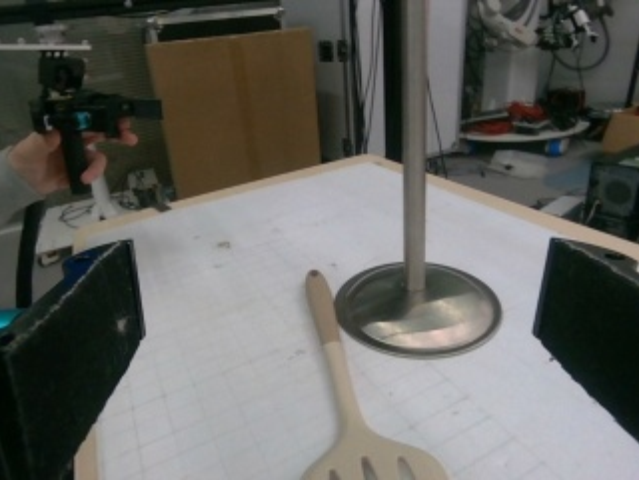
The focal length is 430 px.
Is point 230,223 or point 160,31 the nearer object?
point 230,223

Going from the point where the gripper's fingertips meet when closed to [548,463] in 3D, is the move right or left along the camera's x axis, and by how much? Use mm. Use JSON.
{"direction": "right", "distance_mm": 127}

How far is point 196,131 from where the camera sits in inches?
81.42

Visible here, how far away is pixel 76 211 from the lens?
2.526m

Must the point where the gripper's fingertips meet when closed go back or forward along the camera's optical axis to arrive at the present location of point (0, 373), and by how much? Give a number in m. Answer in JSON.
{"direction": "back", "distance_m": 0.062}

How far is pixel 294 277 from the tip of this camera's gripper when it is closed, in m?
0.362

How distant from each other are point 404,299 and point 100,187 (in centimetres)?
237.7

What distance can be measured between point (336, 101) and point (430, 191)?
1948 millimetres

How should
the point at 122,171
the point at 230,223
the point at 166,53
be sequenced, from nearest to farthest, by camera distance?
the point at 230,223
the point at 166,53
the point at 122,171

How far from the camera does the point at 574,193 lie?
2.136 meters

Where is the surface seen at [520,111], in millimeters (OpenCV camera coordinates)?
(1210, -781, 2703)

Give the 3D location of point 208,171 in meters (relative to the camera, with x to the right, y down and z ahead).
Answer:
(-0.563, -0.349, 2.162)

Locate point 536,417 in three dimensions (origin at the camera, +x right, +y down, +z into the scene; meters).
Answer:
(0.135, 0.111, 0.279)

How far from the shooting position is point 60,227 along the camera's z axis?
2344 millimetres

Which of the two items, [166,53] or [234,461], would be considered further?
[166,53]

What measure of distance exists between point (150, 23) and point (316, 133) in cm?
94.6

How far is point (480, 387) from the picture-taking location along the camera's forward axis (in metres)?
0.307

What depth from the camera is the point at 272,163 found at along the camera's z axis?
227.7 cm

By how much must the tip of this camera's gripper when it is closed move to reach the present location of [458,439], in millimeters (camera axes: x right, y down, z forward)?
(83, 114, 158)

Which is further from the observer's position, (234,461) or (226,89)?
(226,89)

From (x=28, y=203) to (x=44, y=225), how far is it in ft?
7.558

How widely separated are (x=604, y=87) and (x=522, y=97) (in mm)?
437

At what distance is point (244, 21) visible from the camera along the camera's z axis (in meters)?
2.106

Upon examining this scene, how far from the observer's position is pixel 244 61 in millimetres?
2040

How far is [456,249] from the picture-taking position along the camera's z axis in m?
0.488

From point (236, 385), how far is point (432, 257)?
0.254m

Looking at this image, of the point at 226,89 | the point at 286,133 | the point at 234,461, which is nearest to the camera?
the point at 234,461
